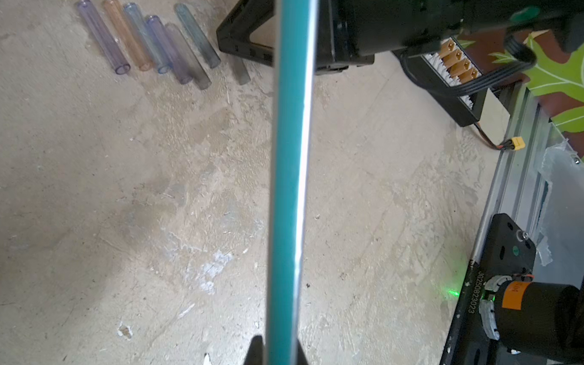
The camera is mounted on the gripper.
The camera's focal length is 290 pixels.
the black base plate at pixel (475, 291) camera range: 30.8 cm.
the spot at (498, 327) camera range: 28.5 cm.
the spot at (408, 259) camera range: 27.8 cm.
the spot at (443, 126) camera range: 33.9 cm.
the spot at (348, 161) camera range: 26.7 cm.
